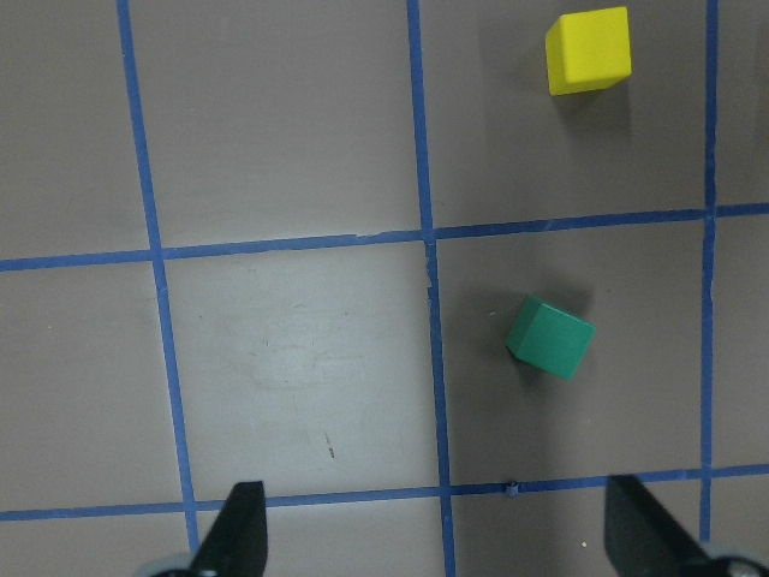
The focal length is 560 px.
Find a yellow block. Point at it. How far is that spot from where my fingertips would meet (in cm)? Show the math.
Where the fingertips would meet: pixel (430, 490), depth ~ 16.0 cm
Yellow block: pixel (585, 42), depth ~ 41.4 cm
Ahead = object depth - fingertip depth = 41.4 - 16.0 = 25.4 cm
Right of the fingertips ~ 13.5 cm
Down from the fingertips ~ -24.2 cm
Distance = sqrt(ahead**2 + right**2 + down**2) = sqrt(25.4**2 + 13.5**2 + (-24.2)**2) = 37.6 cm
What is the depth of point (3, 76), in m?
0.47
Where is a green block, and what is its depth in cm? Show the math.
Location: (548, 337)
Edge pixels: (516, 322), (583, 355)
Apparent size = sqrt((583 - 516)**2 + (355 - 322)**2) = 75 px
Real size ~ 5.9 cm
Distance = focal length * real size / apparent size = 560 * 5.9 / 75 = 44.1 cm
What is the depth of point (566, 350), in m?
0.45
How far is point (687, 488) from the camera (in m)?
0.52
